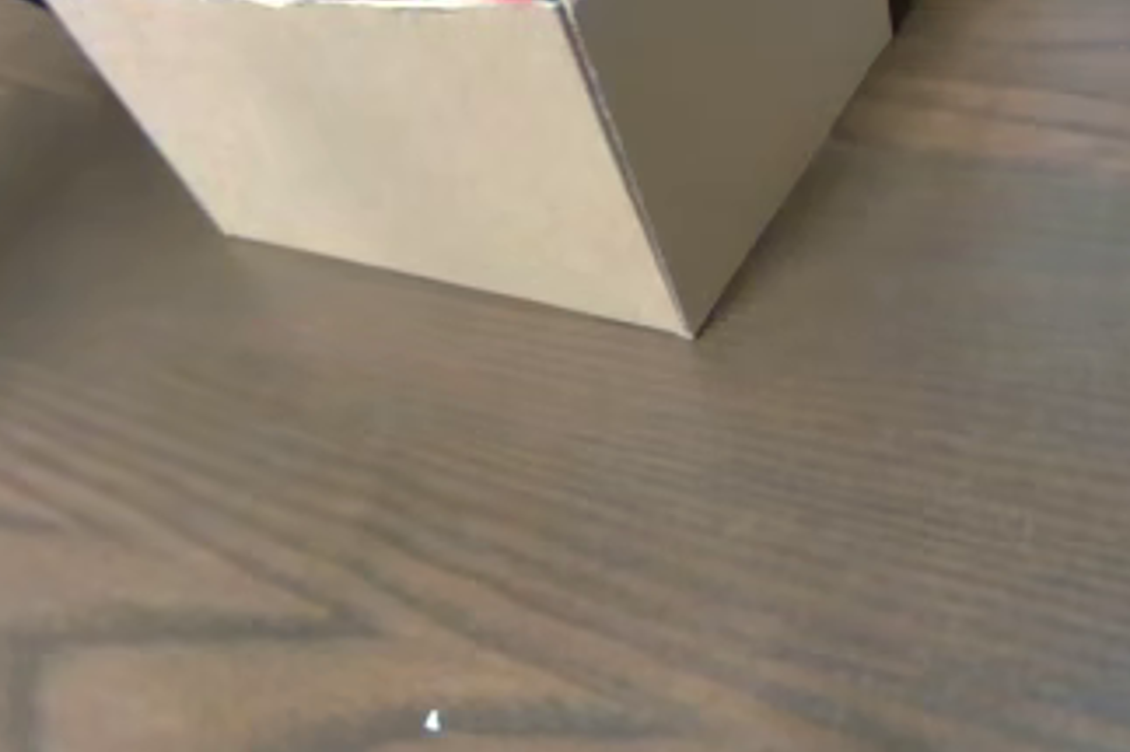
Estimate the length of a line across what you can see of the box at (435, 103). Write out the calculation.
Real size: about 21.2 cm
Endpoints: (127, 103), (844, 103)
Size in the image = 844 - 127 = 717 px
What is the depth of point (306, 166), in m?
0.32
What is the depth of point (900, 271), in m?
0.29
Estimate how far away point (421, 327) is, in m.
0.33
